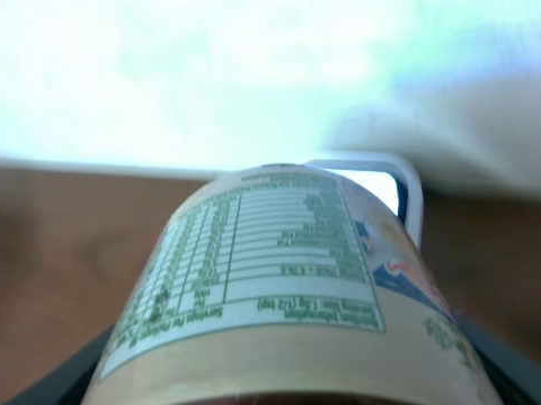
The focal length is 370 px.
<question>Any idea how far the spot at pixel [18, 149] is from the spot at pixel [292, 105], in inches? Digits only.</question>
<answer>15.7</answer>
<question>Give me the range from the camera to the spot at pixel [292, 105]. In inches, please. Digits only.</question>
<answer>9.7</answer>
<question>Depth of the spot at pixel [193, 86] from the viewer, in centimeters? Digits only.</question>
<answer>25.8</answer>
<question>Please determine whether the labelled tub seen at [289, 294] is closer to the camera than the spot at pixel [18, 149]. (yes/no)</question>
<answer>Yes.</answer>
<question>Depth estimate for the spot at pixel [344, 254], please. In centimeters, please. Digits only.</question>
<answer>6.1</answer>
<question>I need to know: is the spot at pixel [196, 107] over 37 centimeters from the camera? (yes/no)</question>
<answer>No.</answer>
